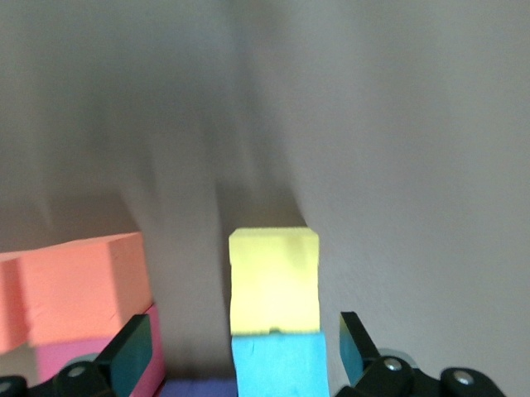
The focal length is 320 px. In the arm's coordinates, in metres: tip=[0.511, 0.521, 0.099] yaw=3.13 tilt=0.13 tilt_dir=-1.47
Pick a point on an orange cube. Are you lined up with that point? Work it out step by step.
Orange cube: pixel (85, 285)
Going straight down, the gripper lands at: (250, 293)
Gap right in the picture ≈ -0.105 m
Gap up in the picture ≈ 0.007 m
Picture right, in the arm's axes = (cos(yaw), sin(yaw)) = (cos(3.13), sin(3.13)) = (-1.000, 0.012)
Picture up, in the arm's axes = (-sin(yaw), cos(yaw)) = (-0.012, -1.000)
Move = gap right × picture right + gap up × picture up = -0.105 × (-1.000, 0.012) + 0.007 × (-0.012, -1.000) = (0.105, -0.008) m
Goal = tip + move = (0.511, 0.521) + (0.105, -0.008) = (0.616, 0.513) m
Distance to move = √(0.105² + (-0.008)²) = 0.105 m
Lined up (within 0.02 m)? 0.105 ≥ 0.02, so no
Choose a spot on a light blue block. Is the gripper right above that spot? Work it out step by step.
Light blue block: pixel (277, 364)
Going straight down, the gripper lands at: (250, 293)
Gap right in the picture ≈ 0.017 m
Gap up in the picture ≈ -0.044 m
Picture right, in the arm's axes = (cos(yaw), sin(yaw)) = (cos(3.13), sin(3.13)) = (-1.000, 0.012)
Picture up, in the arm's axes = (-sin(yaw), cos(yaw)) = (-0.012, -1.000)
Move = gap right × picture right + gap up × picture up = 0.017 × (-1.000, 0.012) + (-0.044) × (-0.012, -1.000) = (-0.016, 0.044) m
Goal = tip + move = (0.511, 0.521) + (-0.016, 0.044) = (0.495, 0.565) m
Distance to move = √((-0.016)² + 0.044²) = 0.047 m
Lined up (within 0.02 m)? 0.047 ≥ 0.02, so no
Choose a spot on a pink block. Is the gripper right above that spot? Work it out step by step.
Pink block: pixel (151, 380)
Going straight down, the gripper lands at: (250, 293)
Gap right in the picture ≈ -0.077 m
Gap up in the picture ≈ -0.074 m
Picture right, in the arm's axes = (cos(yaw), sin(yaw)) = (cos(3.13), sin(3.13)) = (-1.000, 0.012)
Picture up, in the arm's axes = (-sin(yaw), cos(yaw)) = (-0.012, -1.000)
Move = gap right × picture right + gap up × picture up = -0.077 × (-1.000, 0.012) + (-0.074) × (-0.012, -1.000) = (0.078, 0.073) m
Goal = tip + move = (0.511, 0.521) + (0.078, 0.073) = (0.589, 0.594) m
Distance to move = √(0.078² + 0.073²) = 0.107 m
Lined up (within 0.02 m)? 0.107 ≥ 0.02, so no
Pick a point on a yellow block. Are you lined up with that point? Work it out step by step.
Yellow block: pixel (275, 260)
Going straight down, the gripper lands at: (250, 293)
Gap right in the picture ≈ 0.016 m
Gap up in the picture ≈ 0.021 m
Picture right, in the arm's axes = (cos(yaw), sin(yaw)) = (cos(3.13), sin(3.13)) = (-1.000, 0.012)
Picture up, in the arm's axes = (-sin(yaw), cos(yaw)) = (-0.012, -1.000)
Move = gap right × picture right + gap up × picture up = 0.016 × (-1.000, 0.012) + 0.021 × (-0.012, -1.000) = (-0.016, -0.021) m
Goal = tip + move = (0.511, 0.521) + (-0.016, -0.021) = (0.495, 0.500) m
Distance to move = √((-0.016)² + (-0.021)²) = 0.026 m
Lined up (within 0.02 m)? 0.026 ≥ 0.02, so no
